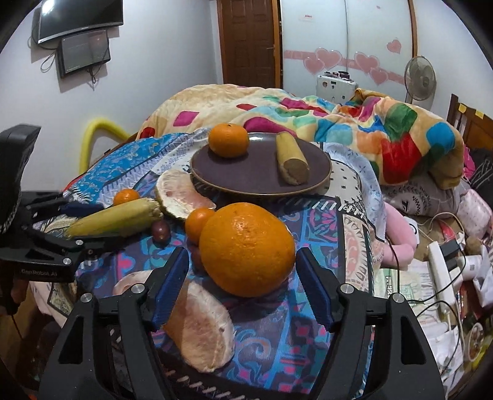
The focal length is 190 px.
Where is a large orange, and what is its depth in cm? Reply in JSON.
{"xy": [245, 246], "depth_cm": 10.2}
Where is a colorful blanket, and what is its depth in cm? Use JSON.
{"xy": [393, 152], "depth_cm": 40.6}
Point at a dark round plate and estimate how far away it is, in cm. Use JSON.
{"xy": [252, 174], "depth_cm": 24.8}
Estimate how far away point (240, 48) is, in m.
2.023
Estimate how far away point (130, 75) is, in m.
1.110
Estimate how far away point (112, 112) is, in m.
1.090
